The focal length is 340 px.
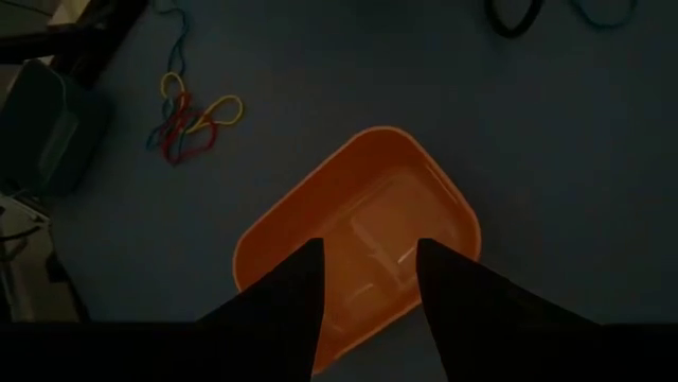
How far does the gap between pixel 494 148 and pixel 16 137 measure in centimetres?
54.9

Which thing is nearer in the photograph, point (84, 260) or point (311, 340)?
point (311, 340)

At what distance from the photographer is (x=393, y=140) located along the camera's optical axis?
21.4cm

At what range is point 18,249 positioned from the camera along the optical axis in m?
2.077

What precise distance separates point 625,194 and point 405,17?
7.95 inches

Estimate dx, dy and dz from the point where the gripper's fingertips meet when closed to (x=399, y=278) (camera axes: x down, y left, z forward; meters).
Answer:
(0.043, -0.031, 0.139)

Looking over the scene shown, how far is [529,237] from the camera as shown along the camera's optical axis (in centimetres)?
22.0

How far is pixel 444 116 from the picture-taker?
25.5 centimetres

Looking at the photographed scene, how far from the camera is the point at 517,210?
22.5cm

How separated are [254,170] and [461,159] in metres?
0.185

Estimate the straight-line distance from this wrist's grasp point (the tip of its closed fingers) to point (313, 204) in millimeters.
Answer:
145

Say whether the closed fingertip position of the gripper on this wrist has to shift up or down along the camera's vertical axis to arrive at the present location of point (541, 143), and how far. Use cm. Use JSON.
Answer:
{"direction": "up", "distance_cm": 5.1}

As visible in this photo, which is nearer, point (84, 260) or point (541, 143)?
point (541, 143)

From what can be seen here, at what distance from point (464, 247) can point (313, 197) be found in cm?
10.8

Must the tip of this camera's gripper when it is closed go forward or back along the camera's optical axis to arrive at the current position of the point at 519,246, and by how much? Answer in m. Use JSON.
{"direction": "forward", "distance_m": 0.113}

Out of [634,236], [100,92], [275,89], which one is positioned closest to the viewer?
[634,236]

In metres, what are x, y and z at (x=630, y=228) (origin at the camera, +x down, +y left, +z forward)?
(0.021, -0.169, 0.198)

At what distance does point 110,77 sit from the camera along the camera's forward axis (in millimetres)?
439

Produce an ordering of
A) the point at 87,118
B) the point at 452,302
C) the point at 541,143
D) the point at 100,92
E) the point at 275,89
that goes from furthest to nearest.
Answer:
the point at 100,92 → the point at 87,118 → the point at 275,89 → the point at 541,143 → the point at 452,302

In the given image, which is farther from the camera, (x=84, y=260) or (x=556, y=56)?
(x=84, y=260)

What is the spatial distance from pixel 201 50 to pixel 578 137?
0.366 m

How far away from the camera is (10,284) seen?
2.051 metres

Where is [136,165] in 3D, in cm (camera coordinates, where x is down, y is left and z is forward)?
(-3.3, 24.1, 39.7)

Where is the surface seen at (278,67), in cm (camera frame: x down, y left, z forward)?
(-12.1, 6.2, 32.8)

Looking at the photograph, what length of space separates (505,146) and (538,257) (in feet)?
0.248

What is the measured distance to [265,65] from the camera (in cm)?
33.5

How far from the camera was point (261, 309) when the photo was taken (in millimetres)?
61
